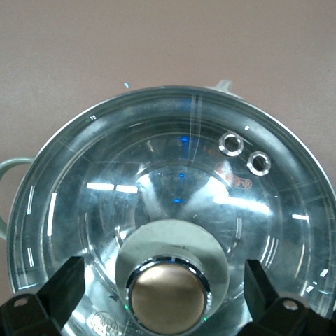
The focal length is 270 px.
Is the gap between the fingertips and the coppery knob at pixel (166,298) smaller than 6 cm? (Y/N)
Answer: Y
